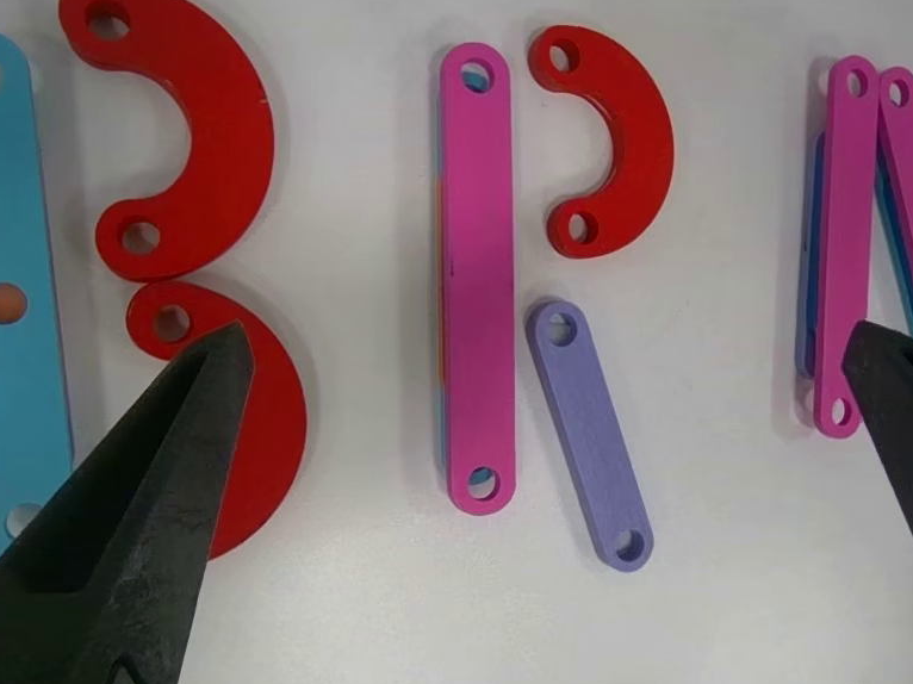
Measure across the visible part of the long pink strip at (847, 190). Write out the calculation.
True size ~ 13.1 cm
Edges: (833, 436), (855, 56)
Apparent size = sqrt((855 - 833)**2 + (436 - 56)**2) = 381 px
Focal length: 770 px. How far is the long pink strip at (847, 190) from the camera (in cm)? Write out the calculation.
Distance = focal length * true size / apparent size = 770 * 13.1 / 381 = 26.5 cm
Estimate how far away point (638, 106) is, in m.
0.236
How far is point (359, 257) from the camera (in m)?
0.213
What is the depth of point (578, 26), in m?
0.228
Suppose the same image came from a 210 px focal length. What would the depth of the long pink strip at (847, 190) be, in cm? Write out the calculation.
Distance = focal length * true size / apparent size = 210 * 13.1 / 381 = 7.2 cm
